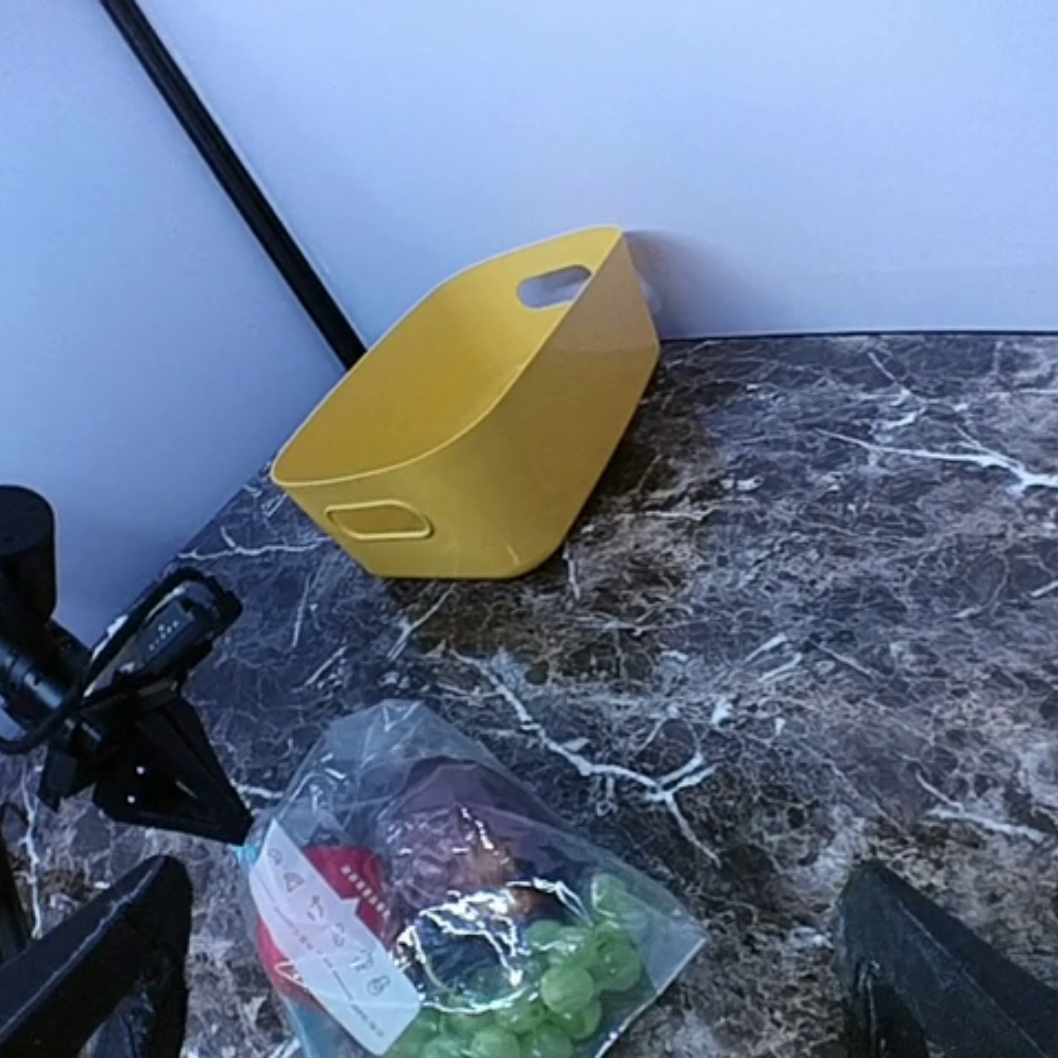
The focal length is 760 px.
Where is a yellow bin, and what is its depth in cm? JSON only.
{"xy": [452, 461], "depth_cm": 41.6}
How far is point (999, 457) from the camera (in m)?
0.359
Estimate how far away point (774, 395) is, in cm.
50.5
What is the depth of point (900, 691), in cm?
29.8
